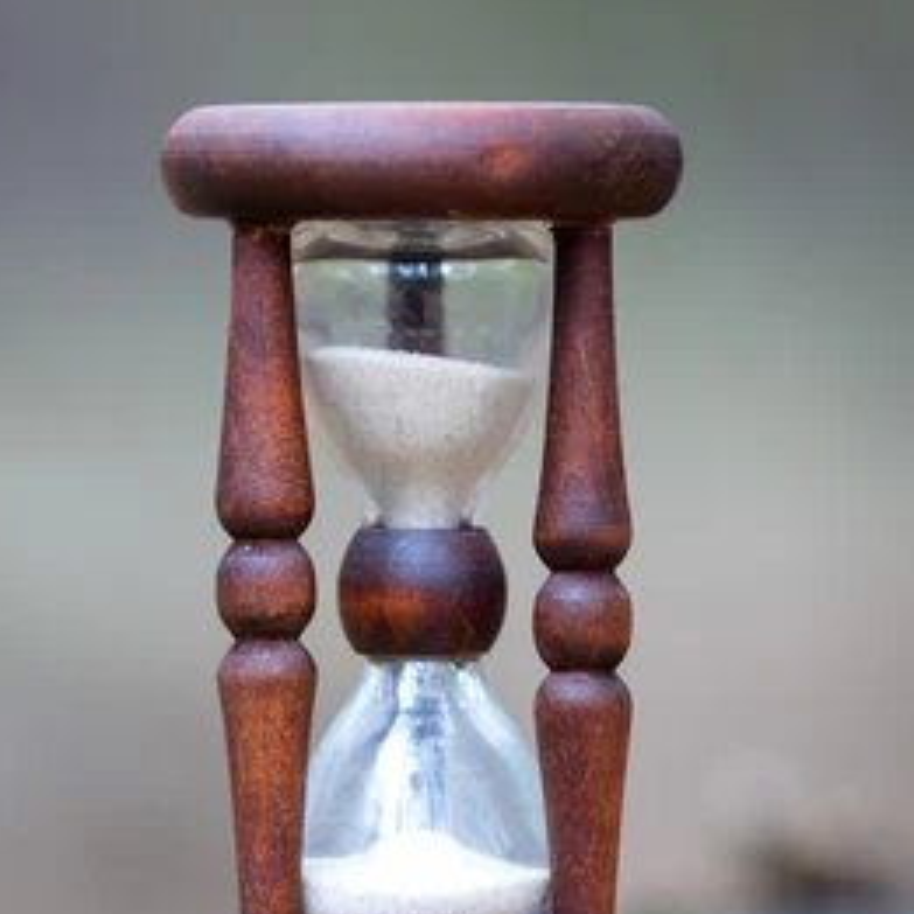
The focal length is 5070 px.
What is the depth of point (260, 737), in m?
0.486
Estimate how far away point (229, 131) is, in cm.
47.3
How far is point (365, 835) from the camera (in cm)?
50.2
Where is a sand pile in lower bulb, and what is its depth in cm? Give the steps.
Location: (418, 898)
Edges: (306, 901), (548, 898)
Apparent span = sqrt((548 - 306)^2 + (901 - 898)^2) = 242 px
Real span: about 2.3 cm
Distance from the camera = focal length * real span / apparent span = 5070 * 2.3 / 242 = 48.2 cm
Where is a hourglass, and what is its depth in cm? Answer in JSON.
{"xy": [425, 421], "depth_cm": 49.9}
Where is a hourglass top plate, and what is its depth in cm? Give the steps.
Location: (421, 162)
Edges: (162, 162), (681, 162)
Apparent span = 681 - 162 = 519 px
Real span: about 4.8 cm
Distance from the camera = focal length * real span / apparent span = 5070 * 4.8 / 519 = 46.9 cm
